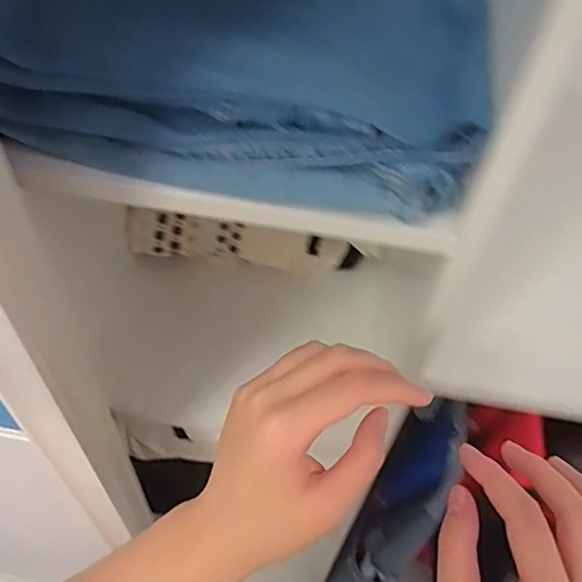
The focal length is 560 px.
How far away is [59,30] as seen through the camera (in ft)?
1.112

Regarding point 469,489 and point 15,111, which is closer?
point 469,489

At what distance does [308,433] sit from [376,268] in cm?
53.8

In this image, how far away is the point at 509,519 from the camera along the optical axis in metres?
0.256

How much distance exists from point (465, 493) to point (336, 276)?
520 millimetres

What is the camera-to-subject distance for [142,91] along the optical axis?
0.337 m

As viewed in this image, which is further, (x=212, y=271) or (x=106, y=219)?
(x=212, y=271)

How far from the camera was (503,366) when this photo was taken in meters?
0.794

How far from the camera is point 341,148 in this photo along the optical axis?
0.333m

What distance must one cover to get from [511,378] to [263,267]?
1.219ft

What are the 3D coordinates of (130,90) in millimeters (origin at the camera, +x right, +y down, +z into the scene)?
(-99, -123, 337)

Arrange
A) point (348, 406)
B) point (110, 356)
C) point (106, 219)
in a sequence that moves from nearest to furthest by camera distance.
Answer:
point (348, 406)
point (106, 219)
point (110, 356)

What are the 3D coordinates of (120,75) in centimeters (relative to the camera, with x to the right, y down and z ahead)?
(-10.4, -13.1, 33.4)

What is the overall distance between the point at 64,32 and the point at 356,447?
0.297 meters

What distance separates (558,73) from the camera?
0.736 metres

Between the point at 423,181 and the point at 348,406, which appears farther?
the point at 423,181

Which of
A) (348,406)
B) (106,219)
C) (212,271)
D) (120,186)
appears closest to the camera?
(348,406)

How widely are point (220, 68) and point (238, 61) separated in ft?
0.039

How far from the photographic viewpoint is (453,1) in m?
0.361

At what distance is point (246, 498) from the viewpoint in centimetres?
26.9

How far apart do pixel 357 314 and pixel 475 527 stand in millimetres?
532

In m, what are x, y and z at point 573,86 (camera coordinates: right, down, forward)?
(0.376, -0.273, 0.740)

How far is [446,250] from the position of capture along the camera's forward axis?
36.4cm
